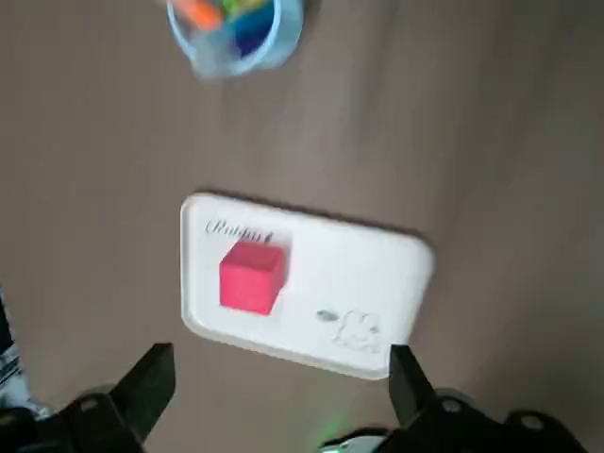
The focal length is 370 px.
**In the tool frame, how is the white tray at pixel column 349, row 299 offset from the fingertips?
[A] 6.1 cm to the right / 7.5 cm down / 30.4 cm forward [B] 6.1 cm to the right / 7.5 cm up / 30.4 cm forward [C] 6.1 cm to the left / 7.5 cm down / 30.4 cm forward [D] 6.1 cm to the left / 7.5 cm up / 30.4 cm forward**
A

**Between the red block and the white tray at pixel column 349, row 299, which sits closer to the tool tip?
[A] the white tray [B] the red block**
B

